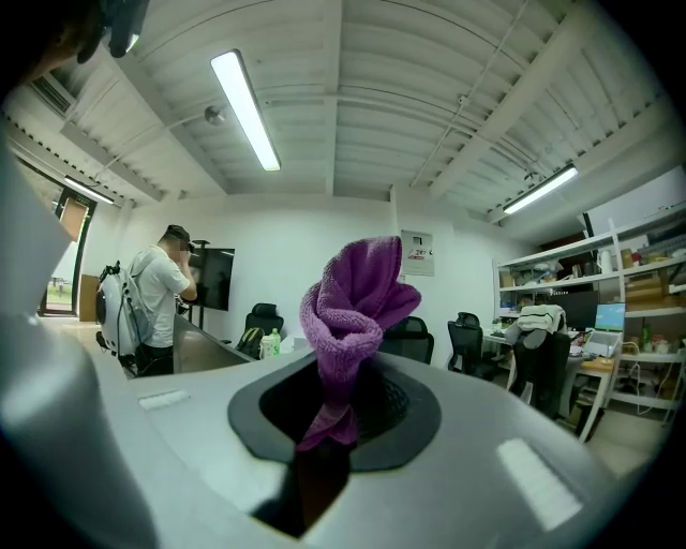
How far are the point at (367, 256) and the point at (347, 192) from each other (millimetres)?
Approx. 2388 millimetres.
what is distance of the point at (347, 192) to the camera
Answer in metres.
Approx. 2.206 metres.
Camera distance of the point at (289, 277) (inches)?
Approx. 76.6 inches.
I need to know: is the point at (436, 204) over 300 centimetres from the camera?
No.
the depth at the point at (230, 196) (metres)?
Approx. 2.075 metres.
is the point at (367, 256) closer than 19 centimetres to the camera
Yes.
